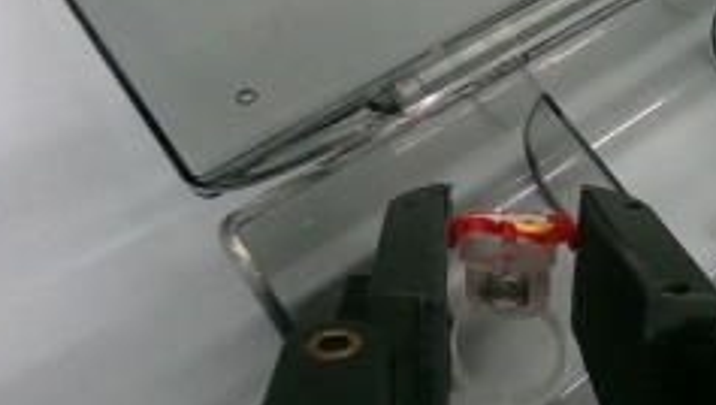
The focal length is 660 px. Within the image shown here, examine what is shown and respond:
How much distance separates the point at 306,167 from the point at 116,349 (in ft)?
0.199

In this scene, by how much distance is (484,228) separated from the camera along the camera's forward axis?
9.5cm

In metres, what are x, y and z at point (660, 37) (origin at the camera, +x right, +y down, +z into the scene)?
(0.073, -0.040, 0.149)

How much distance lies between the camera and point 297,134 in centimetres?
9.6

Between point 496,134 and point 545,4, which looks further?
point 496,134

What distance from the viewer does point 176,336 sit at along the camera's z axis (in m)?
0.130

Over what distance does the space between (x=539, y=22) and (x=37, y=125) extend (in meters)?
0.103

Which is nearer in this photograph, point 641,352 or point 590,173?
point 641,352

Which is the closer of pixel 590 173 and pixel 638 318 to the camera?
pixel 638 318

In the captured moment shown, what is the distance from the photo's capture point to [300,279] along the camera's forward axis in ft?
0.423

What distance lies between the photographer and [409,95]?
9.6 cm

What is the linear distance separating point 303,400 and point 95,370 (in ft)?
0.258

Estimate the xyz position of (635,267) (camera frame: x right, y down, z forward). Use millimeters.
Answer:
(34, 8, 75)

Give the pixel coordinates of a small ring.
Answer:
[509,276]

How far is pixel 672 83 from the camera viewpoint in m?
0.147

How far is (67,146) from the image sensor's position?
0.143m

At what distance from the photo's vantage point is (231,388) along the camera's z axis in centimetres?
12.7
